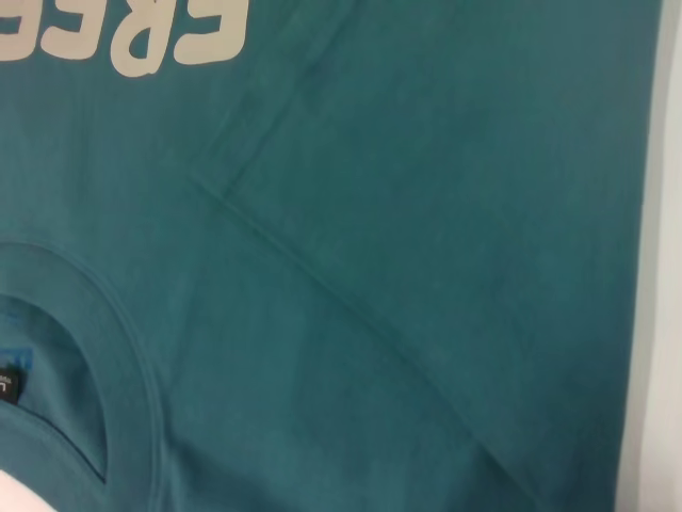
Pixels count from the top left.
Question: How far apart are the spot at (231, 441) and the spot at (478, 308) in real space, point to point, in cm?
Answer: 10.5 centimetres

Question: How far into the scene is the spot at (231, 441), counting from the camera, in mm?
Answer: 243 millimetres

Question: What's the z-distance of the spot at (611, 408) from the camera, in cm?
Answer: 19.5 centimetres

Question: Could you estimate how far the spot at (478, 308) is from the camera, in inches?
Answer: 8.4 inches

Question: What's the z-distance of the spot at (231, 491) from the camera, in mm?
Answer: 240 millimetres

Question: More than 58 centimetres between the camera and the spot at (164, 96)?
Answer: No

